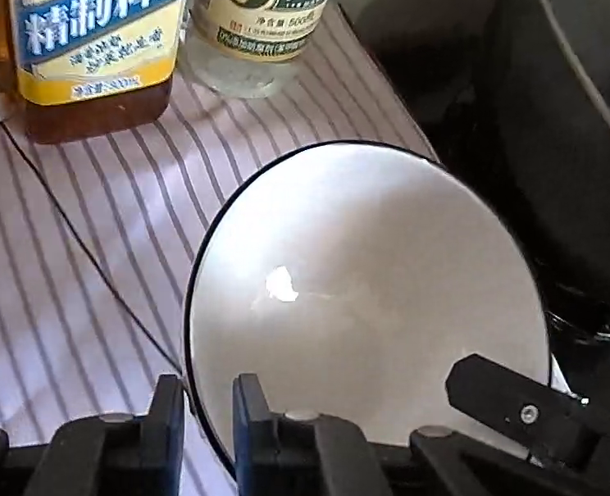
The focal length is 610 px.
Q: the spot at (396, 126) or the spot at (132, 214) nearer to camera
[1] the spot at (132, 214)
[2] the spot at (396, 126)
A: [1]
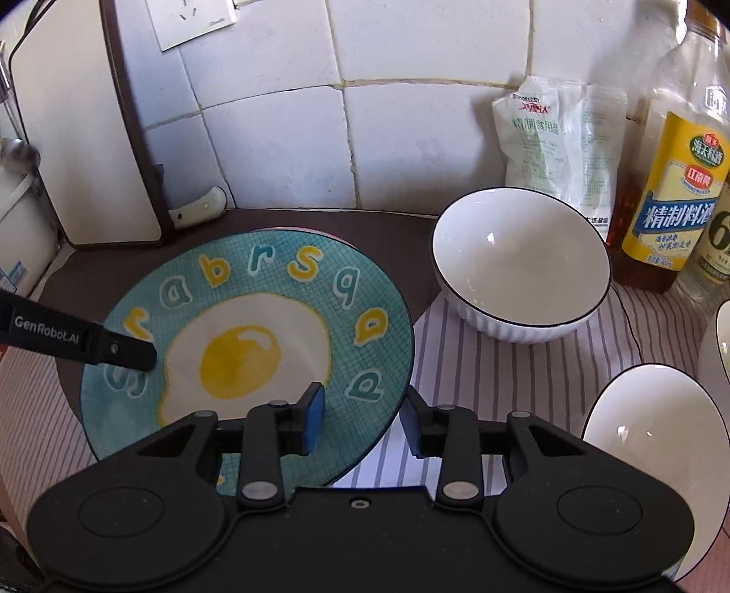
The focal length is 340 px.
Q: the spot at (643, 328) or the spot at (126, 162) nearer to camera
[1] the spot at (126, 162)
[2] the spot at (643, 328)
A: [2]
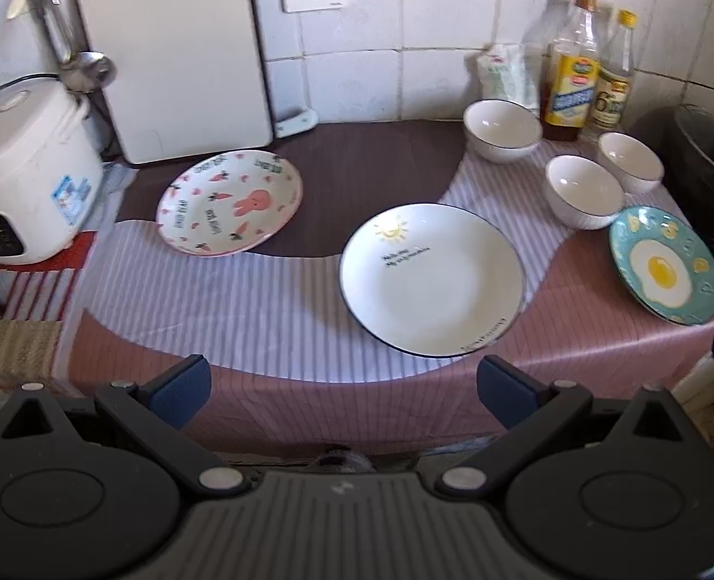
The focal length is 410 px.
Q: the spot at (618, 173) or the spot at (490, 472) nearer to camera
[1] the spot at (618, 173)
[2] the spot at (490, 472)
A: [2]
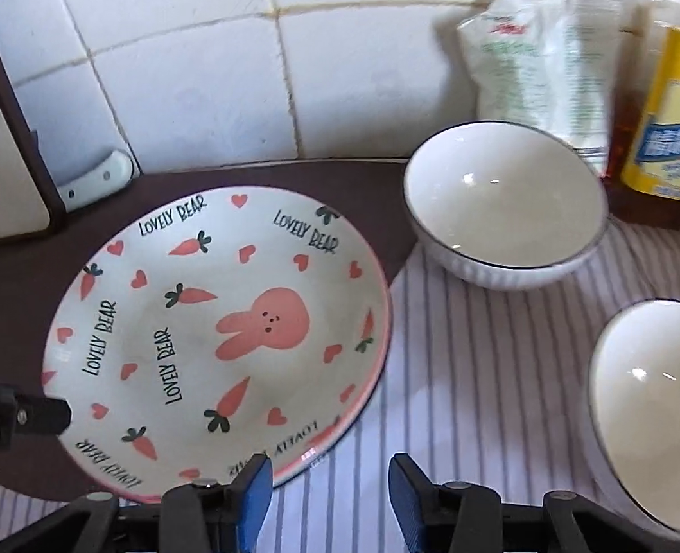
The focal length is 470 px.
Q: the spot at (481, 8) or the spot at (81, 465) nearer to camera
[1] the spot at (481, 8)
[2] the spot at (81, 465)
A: [2]
